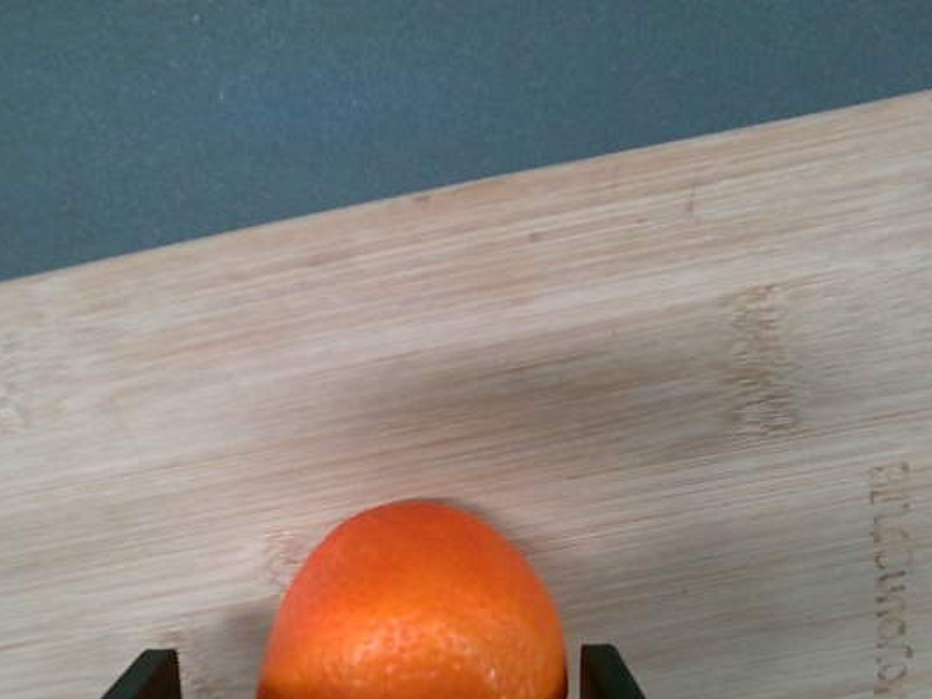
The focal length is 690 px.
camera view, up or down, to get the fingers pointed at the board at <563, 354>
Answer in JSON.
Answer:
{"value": "up"}
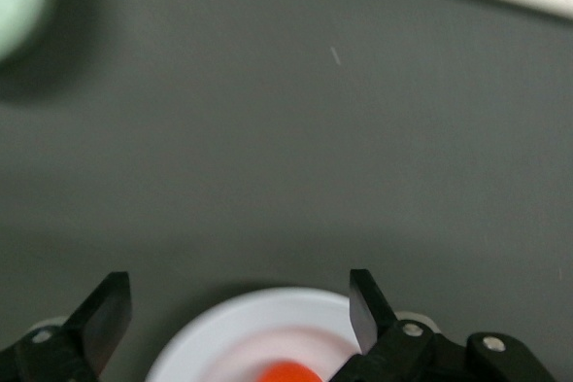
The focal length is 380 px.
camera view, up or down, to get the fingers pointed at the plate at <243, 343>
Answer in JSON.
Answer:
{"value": "down"}
